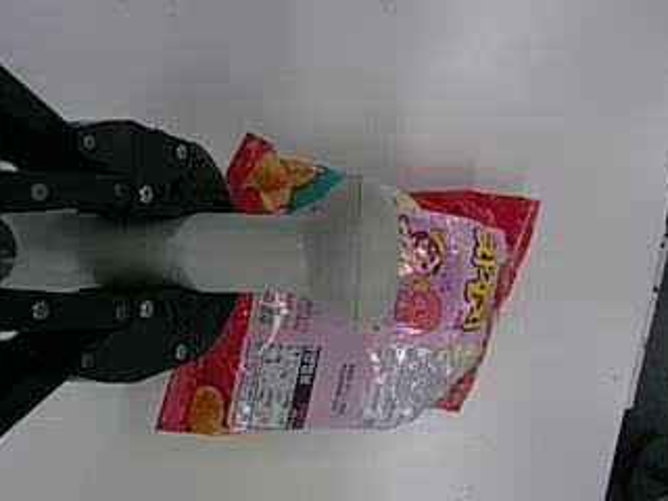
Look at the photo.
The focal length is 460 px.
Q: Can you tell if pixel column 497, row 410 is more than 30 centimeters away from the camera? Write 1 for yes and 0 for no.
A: 1
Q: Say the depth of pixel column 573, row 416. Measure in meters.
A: Looks like 0.451 meters.
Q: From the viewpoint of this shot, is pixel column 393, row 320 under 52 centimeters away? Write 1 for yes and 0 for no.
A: 1
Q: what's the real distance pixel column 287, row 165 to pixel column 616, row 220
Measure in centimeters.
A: Around 35.5 centimeters, point to point.
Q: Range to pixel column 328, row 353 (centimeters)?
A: About 25.7 centimeters.
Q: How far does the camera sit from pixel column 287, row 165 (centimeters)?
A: Roughly 26.3 centimeters from the viewpoint.
